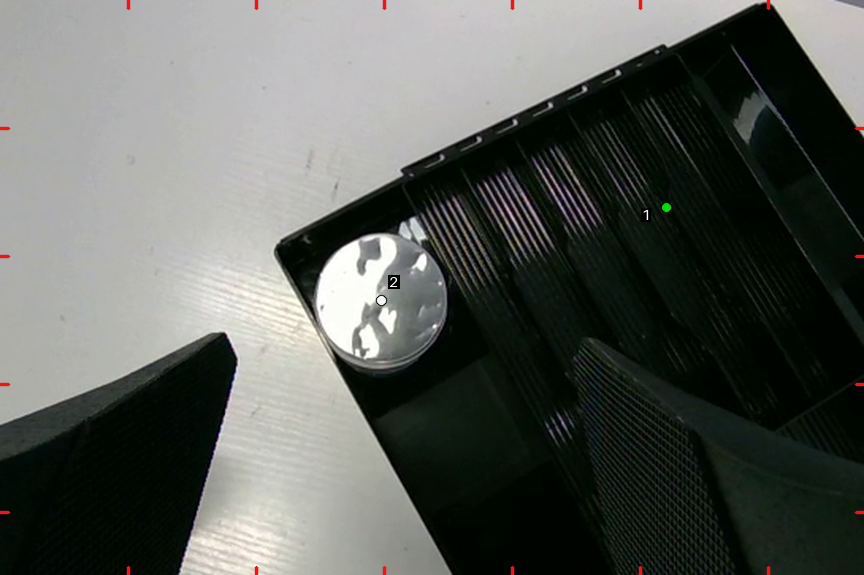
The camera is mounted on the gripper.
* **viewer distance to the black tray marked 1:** 437 mm
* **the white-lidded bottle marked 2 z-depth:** 266 mm
